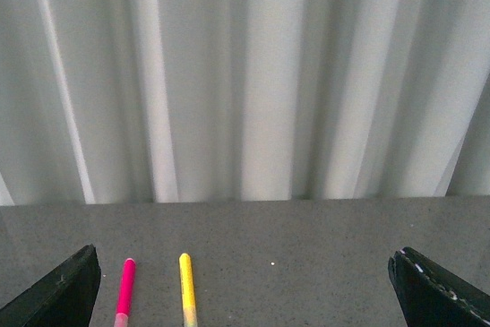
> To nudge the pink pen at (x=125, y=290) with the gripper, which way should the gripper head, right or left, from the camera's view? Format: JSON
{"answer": "left"}
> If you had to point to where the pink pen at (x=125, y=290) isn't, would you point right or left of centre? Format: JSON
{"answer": "right"}
